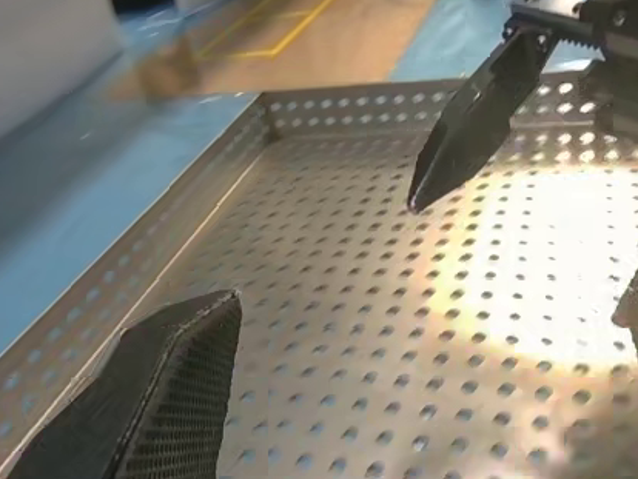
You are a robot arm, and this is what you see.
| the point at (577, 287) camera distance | 28.3 cm |
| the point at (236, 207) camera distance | 43.7 cm |
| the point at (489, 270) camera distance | 31.1 cm |
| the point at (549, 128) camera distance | 41.6 cm |
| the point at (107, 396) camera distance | 7.1 cm |
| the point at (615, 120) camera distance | 21.0 cm |
